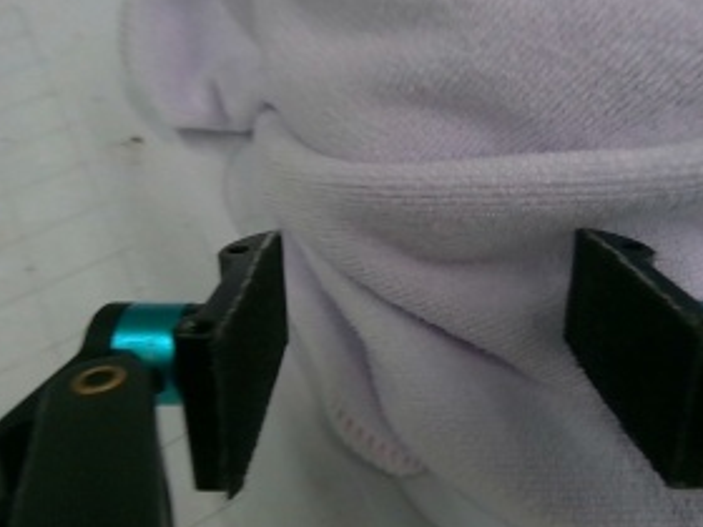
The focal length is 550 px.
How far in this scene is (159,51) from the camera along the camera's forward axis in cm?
16.6

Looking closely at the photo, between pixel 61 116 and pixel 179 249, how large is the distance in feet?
0.239

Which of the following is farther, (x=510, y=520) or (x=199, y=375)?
(x=510, y=520)

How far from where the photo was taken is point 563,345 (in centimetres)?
9.7

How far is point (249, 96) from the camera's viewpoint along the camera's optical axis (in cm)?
16.1

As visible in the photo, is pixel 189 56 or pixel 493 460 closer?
pixel 493 460

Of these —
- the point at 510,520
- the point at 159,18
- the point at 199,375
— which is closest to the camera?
the point at 199,375

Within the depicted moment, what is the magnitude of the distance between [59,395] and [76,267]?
101 millimetres

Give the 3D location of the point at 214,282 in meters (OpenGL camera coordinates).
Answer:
(-0.037, -0.005, -0.149)

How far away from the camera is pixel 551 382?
102mm

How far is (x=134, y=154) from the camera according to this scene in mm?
174

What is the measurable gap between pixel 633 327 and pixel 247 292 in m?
0.057

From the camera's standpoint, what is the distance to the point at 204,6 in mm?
163

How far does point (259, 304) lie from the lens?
8.7 cm

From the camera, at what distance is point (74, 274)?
0.499ft

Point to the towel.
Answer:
[493, 186]

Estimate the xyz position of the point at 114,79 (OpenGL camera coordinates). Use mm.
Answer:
(-83, 65, -193)

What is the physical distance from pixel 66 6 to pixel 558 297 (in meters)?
0.220
